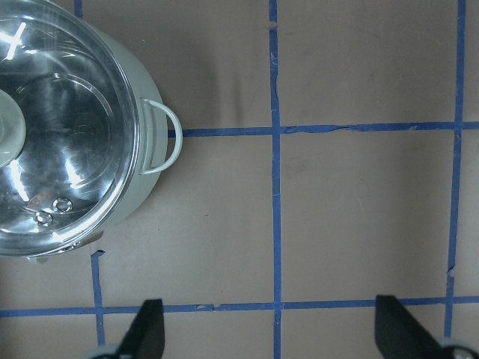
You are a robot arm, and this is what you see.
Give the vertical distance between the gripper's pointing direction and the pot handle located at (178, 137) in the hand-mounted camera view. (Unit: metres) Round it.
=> up: 0.08 metres
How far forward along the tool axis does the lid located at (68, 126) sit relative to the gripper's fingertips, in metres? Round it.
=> 0.26 metres
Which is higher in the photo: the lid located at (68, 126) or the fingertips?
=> the lid located at (68, 126)
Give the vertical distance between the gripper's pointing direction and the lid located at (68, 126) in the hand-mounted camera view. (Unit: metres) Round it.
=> up: 0.09 metres
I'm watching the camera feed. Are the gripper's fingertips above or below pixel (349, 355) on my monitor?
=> above
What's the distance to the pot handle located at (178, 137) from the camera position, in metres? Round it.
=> 0.33 metres
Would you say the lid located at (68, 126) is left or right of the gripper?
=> left
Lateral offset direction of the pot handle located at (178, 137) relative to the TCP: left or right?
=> left
